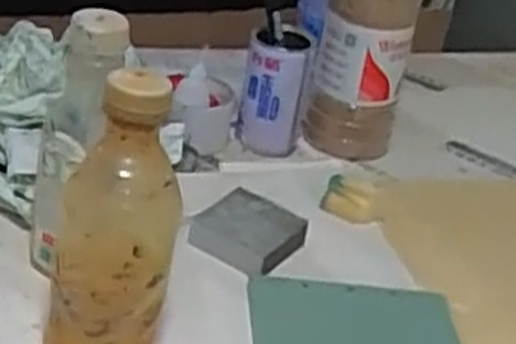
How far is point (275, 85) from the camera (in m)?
0.881
